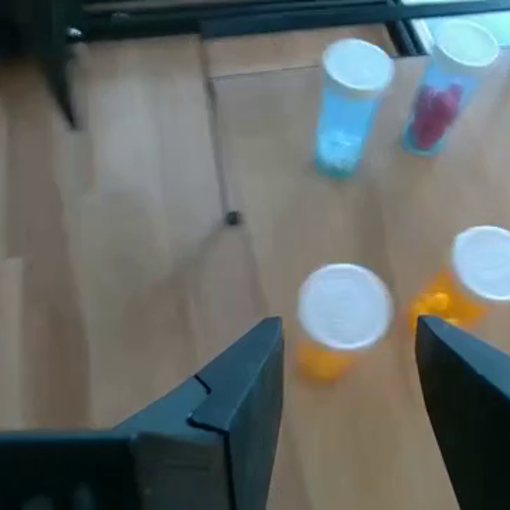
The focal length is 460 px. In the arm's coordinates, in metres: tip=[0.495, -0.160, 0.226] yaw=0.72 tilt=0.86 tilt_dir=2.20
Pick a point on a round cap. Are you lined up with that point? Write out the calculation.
Round cap: at (343, 295)
Going straight down, the gripper lands at: (344, 356)
Offset right in the image ≈ 0.000 m
Offset up in the image ≈ 0.018 m
Image right, in the arm's axes = (cos(yaw), sin(yaw)) = (cos(0.72), sin(0.72)) = (0.752, 0.659)
Image up, in the arm's axes = (-sin(yaw), cos(yaw)) = (-0.659, 0.752)
Move = offset right · image right + offset up · image up = 0.000 · (0.752, 0.659) + 0.018 · (-0.659, 0.752) = (-0.012, 0.014) m
Goal = tip + move = (0.495, -0.160) + (-0.012, 0.014) = (0.483, -0.146) m
Distance to move = √((-0.012)² + 0.014²) = 0.018 m
Lined up (within 0.02 m)? 0.018 < 0.02, so yes
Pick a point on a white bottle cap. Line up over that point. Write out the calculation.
White bottle cap: at (356, 61)
Going straight down, the gripper lands at: (344, 356)
Offset right in the image ≈ 0.007 m
Offset up in the image ≈ 0.114 m
Image right, in the arm's axes = (cos(yaw), sin(yaw)) = (cos(0.72), sin(0.72)) = (0.752, 0.659)
Image up, in the arm's axes = (-sin(yaw), cos(yaw)) = (-0.659, 0.752)
Move = offset right · image right + offset up · image up = 0.007 · (0.752, 0.659) + 0.114 · (-0.659, 0.752) = (-0.070, 0.090) m
Goal = tip + move = (0.495, -0.160) + (-0.070, 0.090) = (0.425, -0.070) m
Distance to move = √((-0.070)² + 0.090²) = 0.114 m
Lined up before moving (within 0.02 m)? 0.114 ≥ 0.02, so no
